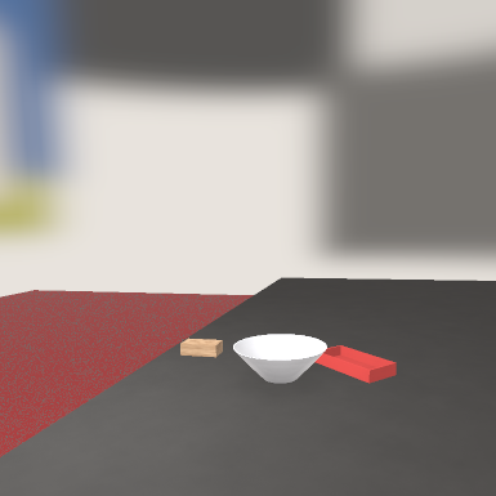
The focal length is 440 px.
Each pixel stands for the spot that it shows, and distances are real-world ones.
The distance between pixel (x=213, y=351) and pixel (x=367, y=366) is 0.26 meters.
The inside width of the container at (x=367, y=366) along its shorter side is 0.05 meters.
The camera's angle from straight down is 87 degrees.
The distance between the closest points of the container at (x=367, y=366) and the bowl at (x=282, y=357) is 0.03 meters.
